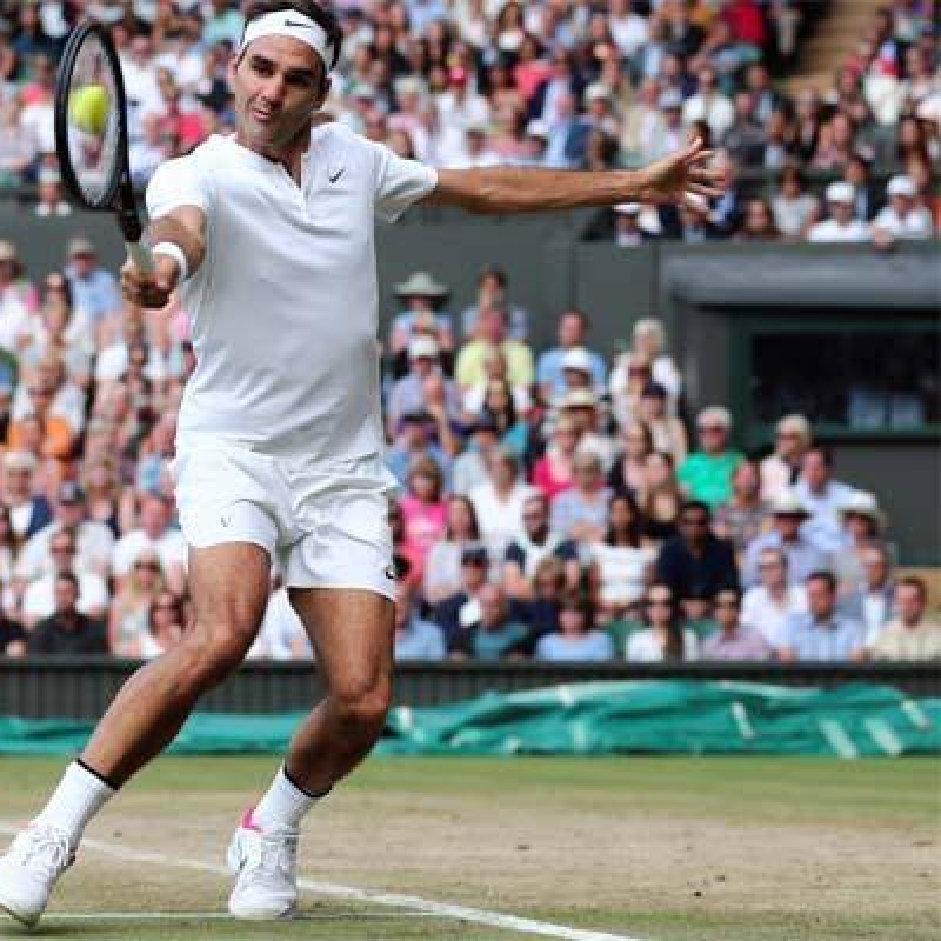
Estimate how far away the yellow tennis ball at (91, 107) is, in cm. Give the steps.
Edge pixels: (89, 84), (89, 135)
Actual size ~ 12.5 cm
Size in pixels = 135 - 84 = 51 px
Focal length ~ 3370 px
Depth = focal length * actual size / size in pixels = 3370 * 12.5 / 51 = 826.0 cm
